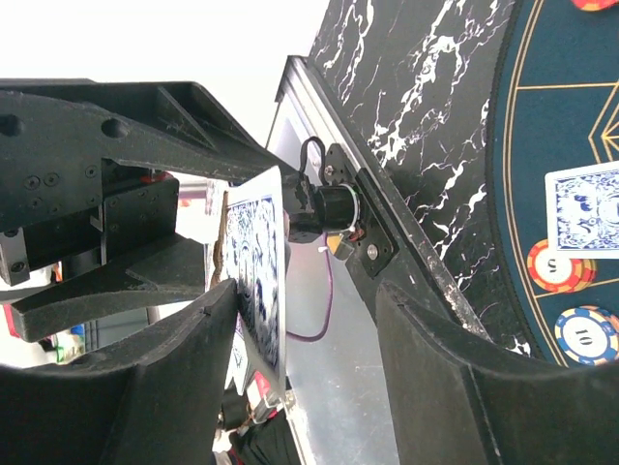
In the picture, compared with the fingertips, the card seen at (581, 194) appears higher.
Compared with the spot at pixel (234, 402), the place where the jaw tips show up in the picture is higher.
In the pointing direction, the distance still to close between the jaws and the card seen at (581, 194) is 0.112 metres.
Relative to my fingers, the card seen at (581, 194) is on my right.
